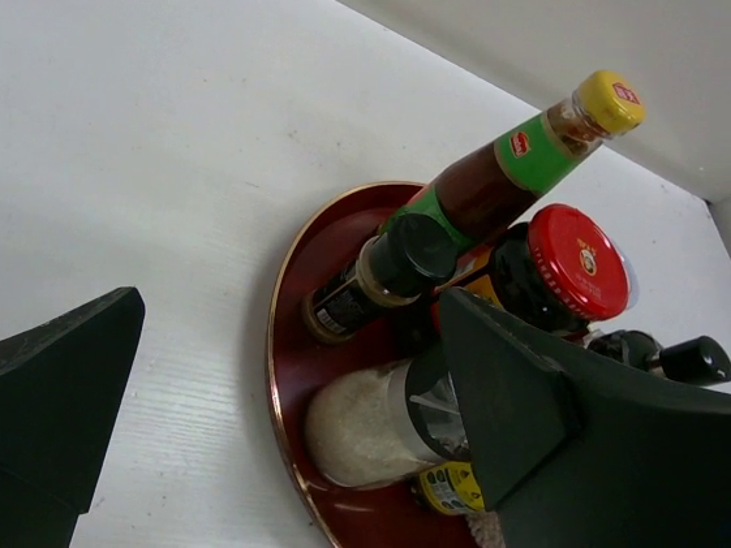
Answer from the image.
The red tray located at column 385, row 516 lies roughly 20.7 cm from the fingertips.
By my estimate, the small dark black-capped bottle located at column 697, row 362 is 26.0 cm from the camera.
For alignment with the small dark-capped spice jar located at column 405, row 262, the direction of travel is right.
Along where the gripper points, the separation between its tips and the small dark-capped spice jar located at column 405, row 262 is 6.6 cm.
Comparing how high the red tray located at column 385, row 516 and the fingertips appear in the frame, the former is lower.
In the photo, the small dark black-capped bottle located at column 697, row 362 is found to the right of the gripper.
